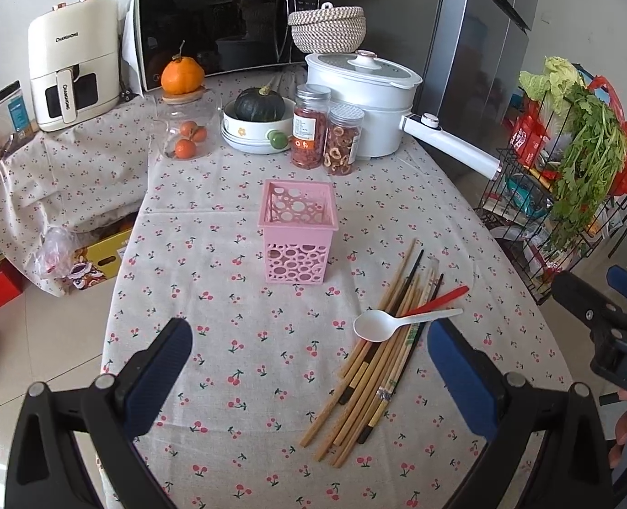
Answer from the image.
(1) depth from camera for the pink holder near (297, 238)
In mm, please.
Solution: 278 mm
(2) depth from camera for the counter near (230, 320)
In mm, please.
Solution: 298 mm
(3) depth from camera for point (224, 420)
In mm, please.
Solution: 224 mm
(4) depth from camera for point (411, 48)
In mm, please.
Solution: 564 mm
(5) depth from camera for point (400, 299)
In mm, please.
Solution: 332 mm
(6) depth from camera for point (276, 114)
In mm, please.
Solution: 482 mm
